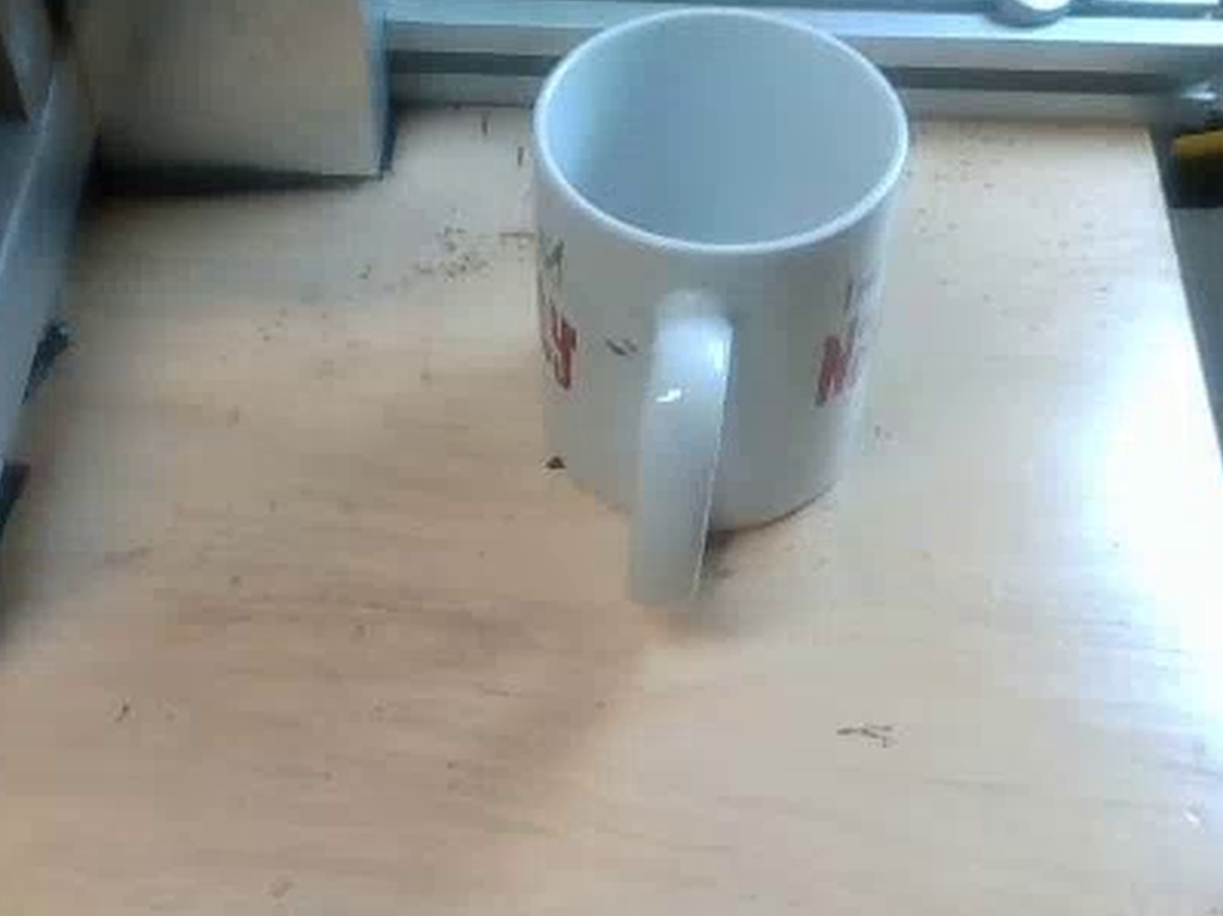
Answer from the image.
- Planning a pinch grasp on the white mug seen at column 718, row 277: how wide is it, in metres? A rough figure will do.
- 0.08 metres wide.
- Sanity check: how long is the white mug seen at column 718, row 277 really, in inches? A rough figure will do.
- I make the white mug seen at column 718, row 277 about 5 inches.
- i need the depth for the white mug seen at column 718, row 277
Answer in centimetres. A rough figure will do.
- Depth: 39 centimetres.
